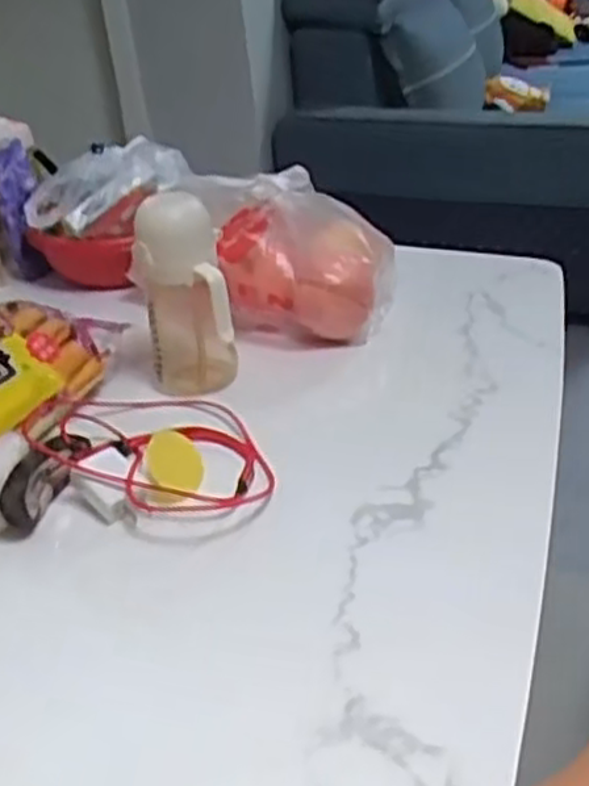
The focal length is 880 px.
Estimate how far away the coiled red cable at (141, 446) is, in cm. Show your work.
Edge pixels: (34, 449), (262, 451)
Real size ≈ 18.0 cm
Size in pixels = √((262 − 34)² + (451 − 449)²) = 228 px
Depth = focal length × real size ÷ size in pixels = 880 × 18.0 ÷ 228 = 69.5 cm
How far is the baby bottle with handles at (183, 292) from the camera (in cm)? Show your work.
Edge pixels: (162, 192), (203, 394)
Real size ≈ 17.9 cm
Size in pixels = √((203 − 162)² + (394 − 192)²) = 206 px
Depth = focal length × real size ÷ size in pixels = 880 × 17.9 ÷ 206 = 76.5 cm
